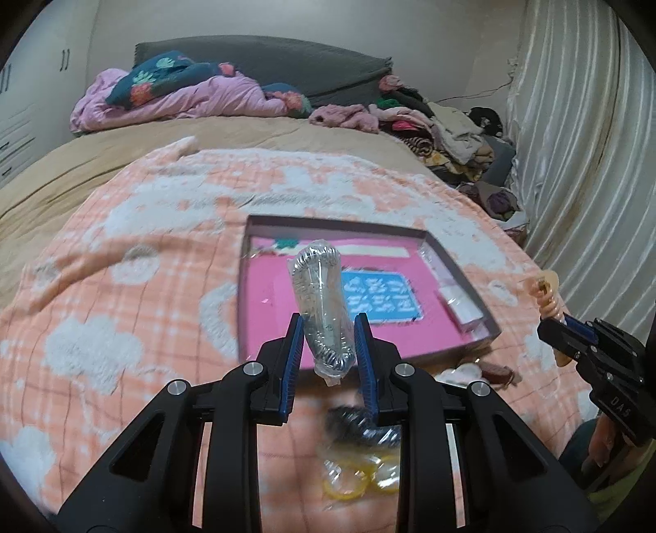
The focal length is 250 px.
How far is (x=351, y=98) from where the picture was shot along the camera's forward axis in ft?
5.60

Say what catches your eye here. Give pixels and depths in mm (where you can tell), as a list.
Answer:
- shallow grey tray [455, 271]: 355 mm
- clear plastic packet [322, 311]

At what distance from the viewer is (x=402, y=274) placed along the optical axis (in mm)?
365

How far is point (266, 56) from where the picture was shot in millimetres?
1407

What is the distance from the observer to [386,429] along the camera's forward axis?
16.7cm

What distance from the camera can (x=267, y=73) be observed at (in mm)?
1479

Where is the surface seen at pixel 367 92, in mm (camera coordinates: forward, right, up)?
(1694, 320, 1360)

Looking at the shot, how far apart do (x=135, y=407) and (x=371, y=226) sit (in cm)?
38.8

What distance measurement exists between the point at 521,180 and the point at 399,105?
108.7 cm

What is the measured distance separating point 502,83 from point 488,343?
2.33 m

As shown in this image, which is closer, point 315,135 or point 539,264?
point 315,135

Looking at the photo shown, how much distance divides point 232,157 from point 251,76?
56.25 inches

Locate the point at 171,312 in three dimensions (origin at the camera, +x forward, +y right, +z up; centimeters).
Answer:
(22.9, -16.6, -5.5)

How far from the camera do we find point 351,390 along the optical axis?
0.21 meters

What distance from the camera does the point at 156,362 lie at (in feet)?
0.59

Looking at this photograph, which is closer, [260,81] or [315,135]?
[315,135]

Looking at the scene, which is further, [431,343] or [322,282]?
[431,343]

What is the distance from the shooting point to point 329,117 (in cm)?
127.4
